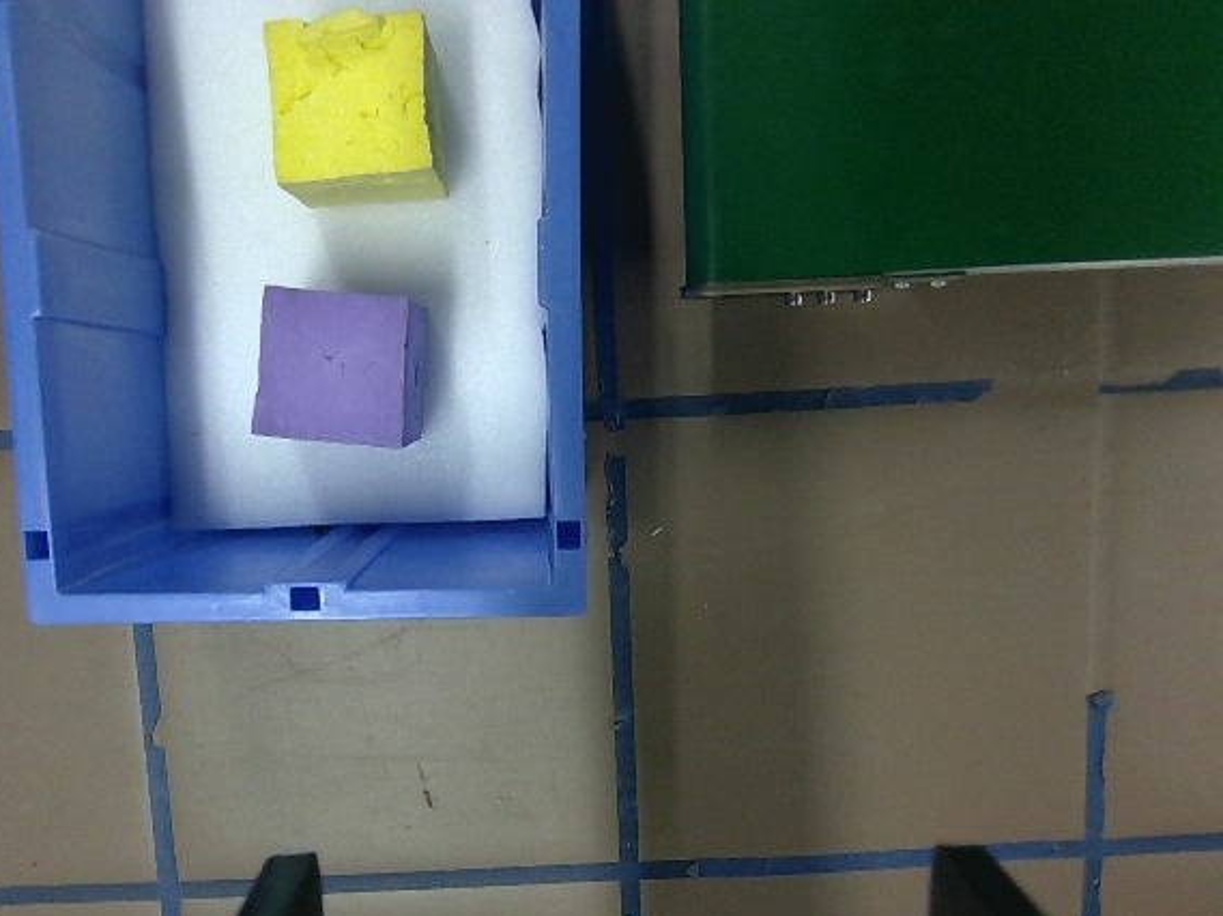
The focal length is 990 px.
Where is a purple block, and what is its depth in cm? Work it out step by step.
Location: (338, 364)
Edges: (336, 444), (346, 292)
Apparent span = sqrt((346 - 336)^2 + (444 - 292)^2) = 152 px
Real span ≈ 6.1 cm
Depth = focal length * real span / apparent span = 990 * 6.1 / 152 = 39.7 cm
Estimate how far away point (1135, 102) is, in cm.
39.3
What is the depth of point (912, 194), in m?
0.398
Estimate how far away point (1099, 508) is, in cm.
48.3
